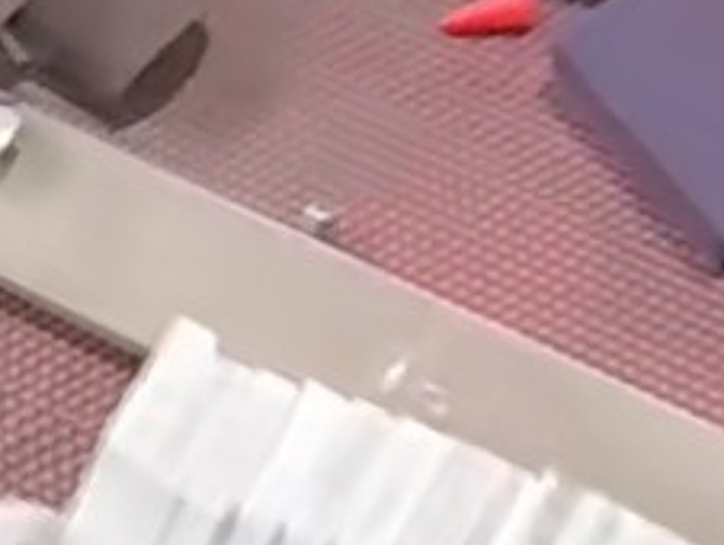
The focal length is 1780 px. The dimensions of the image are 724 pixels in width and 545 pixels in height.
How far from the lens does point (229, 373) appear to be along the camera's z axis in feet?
1.474

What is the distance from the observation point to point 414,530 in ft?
1.440

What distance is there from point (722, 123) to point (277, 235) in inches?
6.15

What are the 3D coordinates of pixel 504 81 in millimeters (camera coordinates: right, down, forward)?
(52, -70, 656)

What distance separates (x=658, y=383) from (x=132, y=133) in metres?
0.210

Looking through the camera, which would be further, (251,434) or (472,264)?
(472,264)

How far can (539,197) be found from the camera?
643mm

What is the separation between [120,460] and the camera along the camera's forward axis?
449 mm

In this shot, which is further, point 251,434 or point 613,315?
point 613,315

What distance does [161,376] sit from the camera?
1.484ft

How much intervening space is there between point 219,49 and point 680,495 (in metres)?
0.235

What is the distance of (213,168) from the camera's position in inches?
25.64

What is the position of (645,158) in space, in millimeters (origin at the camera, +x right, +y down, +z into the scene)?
(97, -39, 610)

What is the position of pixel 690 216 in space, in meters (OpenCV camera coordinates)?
(0.111, -0.019, 0.609)

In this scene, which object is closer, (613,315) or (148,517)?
(148,517)

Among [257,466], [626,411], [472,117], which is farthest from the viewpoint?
[472,117]

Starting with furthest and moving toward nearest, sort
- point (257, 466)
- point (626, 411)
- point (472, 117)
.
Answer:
point (472, 117) → point (626, 411) → point (257, 466)

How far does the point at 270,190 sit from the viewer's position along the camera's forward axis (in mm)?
649

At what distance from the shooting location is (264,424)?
44.6cm

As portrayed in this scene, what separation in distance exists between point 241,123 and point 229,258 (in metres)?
0.074

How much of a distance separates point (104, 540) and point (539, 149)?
0.264 m

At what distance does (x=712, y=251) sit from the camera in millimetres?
616

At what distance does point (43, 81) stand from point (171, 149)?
0.196 ft
